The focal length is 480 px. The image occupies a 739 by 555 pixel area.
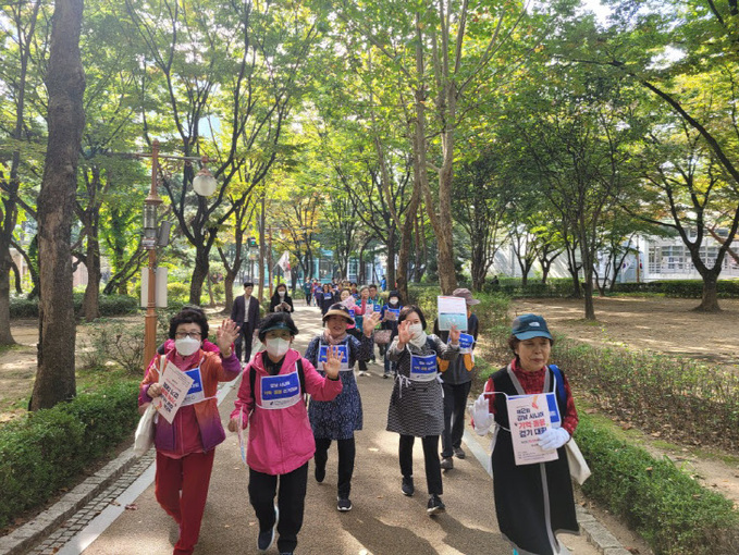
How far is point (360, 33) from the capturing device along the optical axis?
448 inches

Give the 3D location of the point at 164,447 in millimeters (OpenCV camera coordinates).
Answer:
(-1382, 1150, 3268)

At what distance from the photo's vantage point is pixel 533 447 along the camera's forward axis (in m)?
2.67

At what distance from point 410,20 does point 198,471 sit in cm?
1032

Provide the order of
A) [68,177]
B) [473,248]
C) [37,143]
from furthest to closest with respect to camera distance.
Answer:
[473,248] → [37,143] → [68,177]

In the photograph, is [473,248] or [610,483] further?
[473,248]

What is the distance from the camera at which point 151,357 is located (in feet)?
27.2

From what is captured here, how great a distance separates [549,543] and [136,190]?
2070cm

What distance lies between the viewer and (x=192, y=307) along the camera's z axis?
11.6 ft

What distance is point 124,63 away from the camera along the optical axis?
12078 mm

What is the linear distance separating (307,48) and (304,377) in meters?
11.1

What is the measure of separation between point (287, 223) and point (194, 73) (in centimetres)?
2827

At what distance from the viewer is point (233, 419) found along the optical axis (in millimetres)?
3246

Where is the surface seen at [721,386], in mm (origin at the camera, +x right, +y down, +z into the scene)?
(4053, 1261, 5578)

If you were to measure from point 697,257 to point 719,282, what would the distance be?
14874 mm

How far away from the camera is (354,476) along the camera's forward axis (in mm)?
4793

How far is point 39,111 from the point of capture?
41.9 ft

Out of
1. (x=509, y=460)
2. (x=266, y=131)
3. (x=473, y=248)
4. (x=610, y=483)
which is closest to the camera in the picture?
(x=509, y=460)

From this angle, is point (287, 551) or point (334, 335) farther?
point (334, 335)

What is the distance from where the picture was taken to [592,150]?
53.6ft

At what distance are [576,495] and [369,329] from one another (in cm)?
247

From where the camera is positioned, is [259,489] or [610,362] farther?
[610,362]

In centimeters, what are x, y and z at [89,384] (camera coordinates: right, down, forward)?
(-497, 191, 860)
